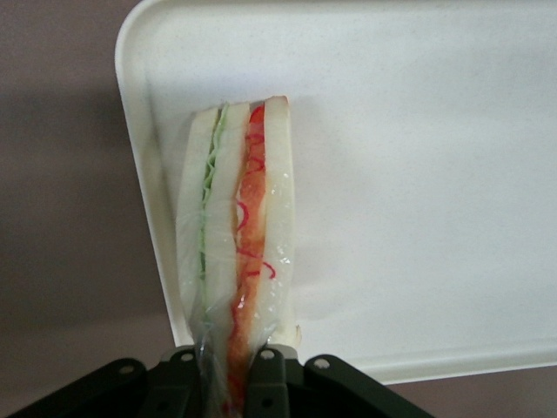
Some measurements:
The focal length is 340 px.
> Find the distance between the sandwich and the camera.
5.2 inches
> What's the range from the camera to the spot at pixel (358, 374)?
4.2 inches
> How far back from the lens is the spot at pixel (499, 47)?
7.2 inches
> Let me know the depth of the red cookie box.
I can't spot any red cookie box.
